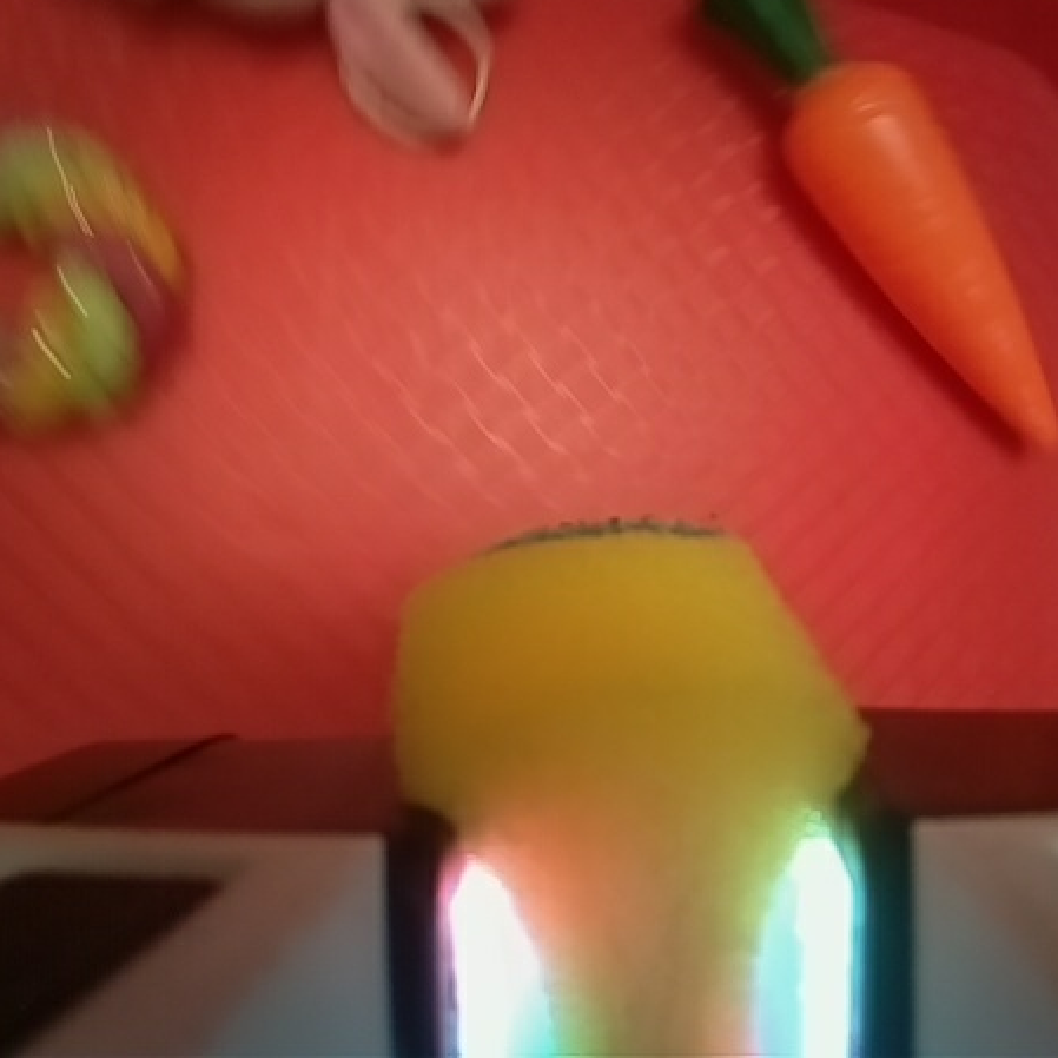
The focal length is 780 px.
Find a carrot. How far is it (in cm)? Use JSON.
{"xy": [917, 210], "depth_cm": 19.0}
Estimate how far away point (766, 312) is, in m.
0.20
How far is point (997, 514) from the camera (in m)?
0.22
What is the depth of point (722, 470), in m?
0.20
